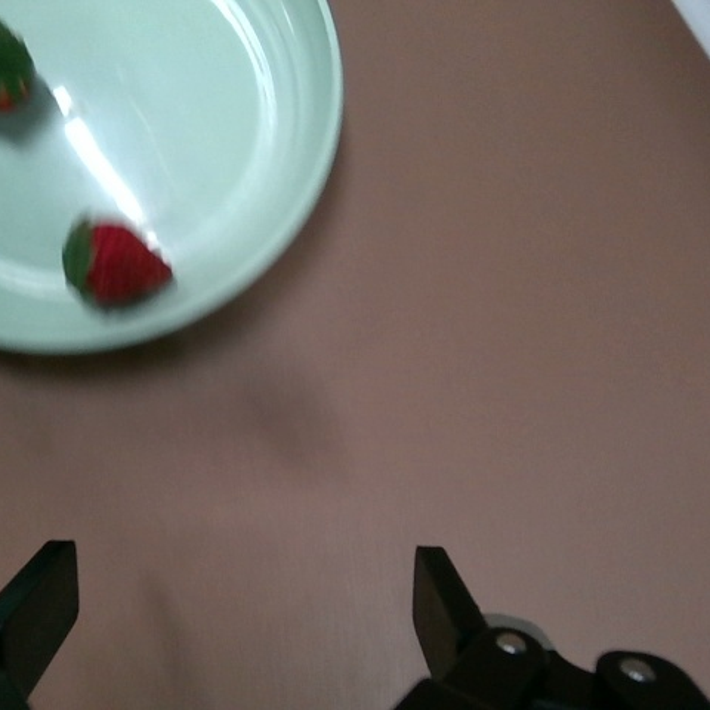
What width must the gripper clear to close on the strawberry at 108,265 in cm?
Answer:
The strawberry at 108,265: about 3.2 centimetres.
